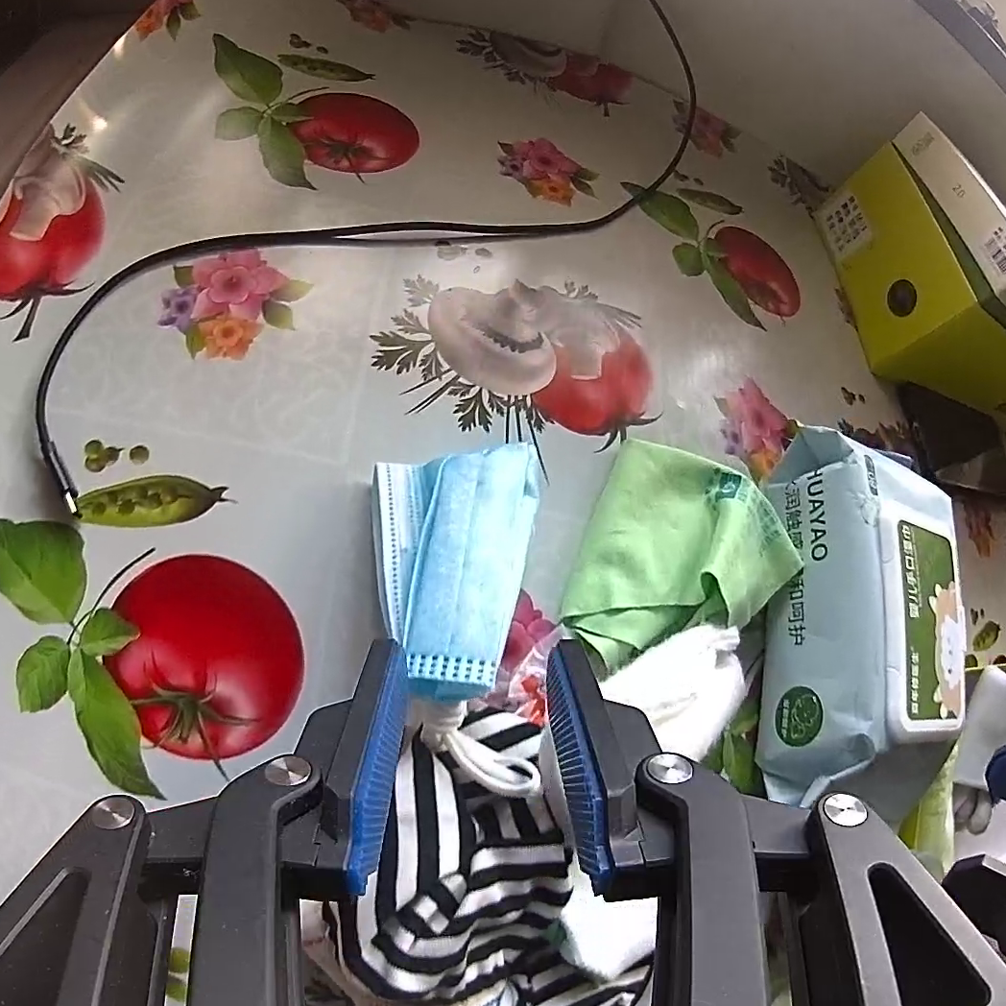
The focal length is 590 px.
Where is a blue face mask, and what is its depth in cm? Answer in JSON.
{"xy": [451, 519], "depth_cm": 16.9}
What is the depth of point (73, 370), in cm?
18.2
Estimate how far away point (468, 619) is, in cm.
15.1
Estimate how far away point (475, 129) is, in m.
0.276
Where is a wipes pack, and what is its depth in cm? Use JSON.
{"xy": [867, 633], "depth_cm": 18.0}
